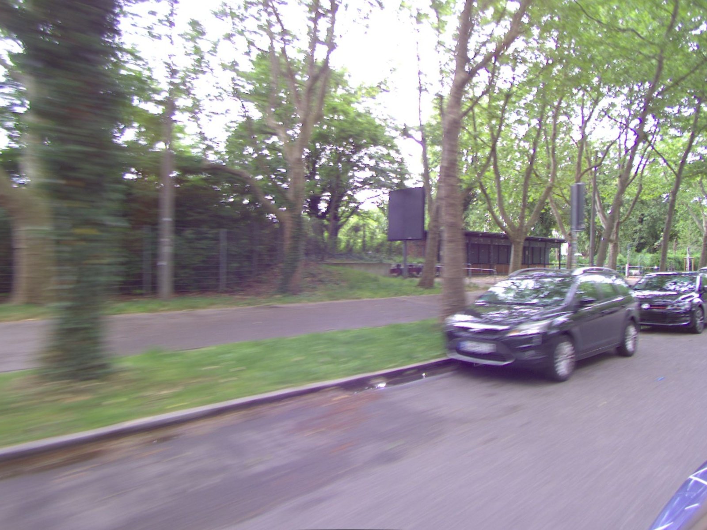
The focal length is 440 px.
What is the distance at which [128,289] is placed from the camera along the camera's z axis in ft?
45.3

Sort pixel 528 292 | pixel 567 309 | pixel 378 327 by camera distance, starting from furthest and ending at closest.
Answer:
pixel 378 327
pixel 528 292
pixel 567 309

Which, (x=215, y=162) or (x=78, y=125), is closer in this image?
(x=78, y=125)

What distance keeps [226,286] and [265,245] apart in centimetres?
329

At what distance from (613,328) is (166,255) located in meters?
11.0

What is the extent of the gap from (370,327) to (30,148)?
22.0ft

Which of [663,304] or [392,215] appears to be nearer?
[663,304]

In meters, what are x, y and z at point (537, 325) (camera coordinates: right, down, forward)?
(2.45, 0.78, 5.87)

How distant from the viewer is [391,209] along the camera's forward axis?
25204mm

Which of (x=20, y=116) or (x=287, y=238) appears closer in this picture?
(x=20, y=116)

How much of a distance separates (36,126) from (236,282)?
1230 centimetres

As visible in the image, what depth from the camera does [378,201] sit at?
33.0m

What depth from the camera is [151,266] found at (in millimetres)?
14264

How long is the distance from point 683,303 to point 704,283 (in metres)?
1.24

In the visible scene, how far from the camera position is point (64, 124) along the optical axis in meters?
4.62

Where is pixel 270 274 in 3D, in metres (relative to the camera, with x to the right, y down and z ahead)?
(-3.55, 0.38, 18.68)

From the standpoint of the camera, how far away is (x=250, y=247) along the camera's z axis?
17566mm

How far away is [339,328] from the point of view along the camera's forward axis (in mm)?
9242

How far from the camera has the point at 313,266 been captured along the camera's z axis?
21365 mm

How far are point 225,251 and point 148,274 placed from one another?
106 inches

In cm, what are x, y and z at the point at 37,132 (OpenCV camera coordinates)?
(-343, -139, 472)

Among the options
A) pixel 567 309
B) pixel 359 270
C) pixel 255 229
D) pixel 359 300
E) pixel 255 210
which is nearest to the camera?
pixel 567 309

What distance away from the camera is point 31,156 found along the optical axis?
446 cm
